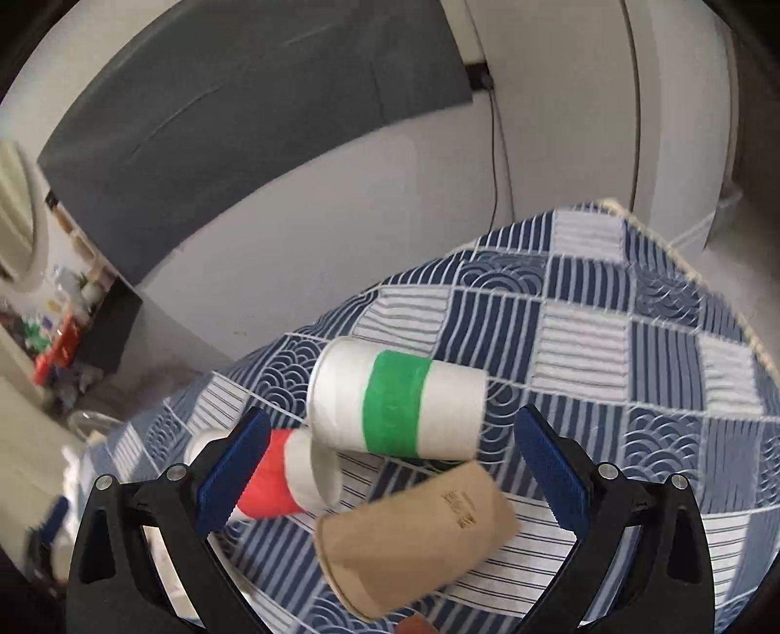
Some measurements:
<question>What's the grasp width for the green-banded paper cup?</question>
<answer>It measures about 0.056 m.</answer>
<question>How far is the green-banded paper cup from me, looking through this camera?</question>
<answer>Depth: 0.147 m.</answer>
